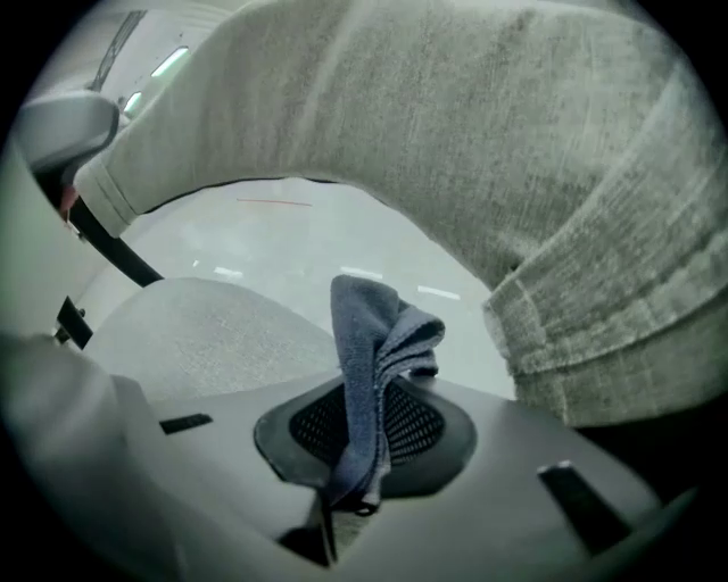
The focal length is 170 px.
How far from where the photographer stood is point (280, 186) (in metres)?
1.607

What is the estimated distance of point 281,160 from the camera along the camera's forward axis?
0.449ft

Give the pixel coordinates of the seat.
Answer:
(192,331)

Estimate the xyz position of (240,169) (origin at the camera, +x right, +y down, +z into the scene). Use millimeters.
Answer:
(-151, -139, 149)

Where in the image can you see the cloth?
(370,340)

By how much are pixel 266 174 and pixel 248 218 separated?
1.384 meters

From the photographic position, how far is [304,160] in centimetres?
13.0

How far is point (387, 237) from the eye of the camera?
3.629ft

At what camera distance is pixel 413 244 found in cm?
107.9

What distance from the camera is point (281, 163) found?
0.139 m

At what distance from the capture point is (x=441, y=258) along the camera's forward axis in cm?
102.3

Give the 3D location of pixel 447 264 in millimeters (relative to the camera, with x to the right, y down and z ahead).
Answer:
(475, -145, 993)

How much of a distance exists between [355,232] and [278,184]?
1.365 m

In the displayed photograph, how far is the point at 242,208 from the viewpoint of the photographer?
1271 millimetres
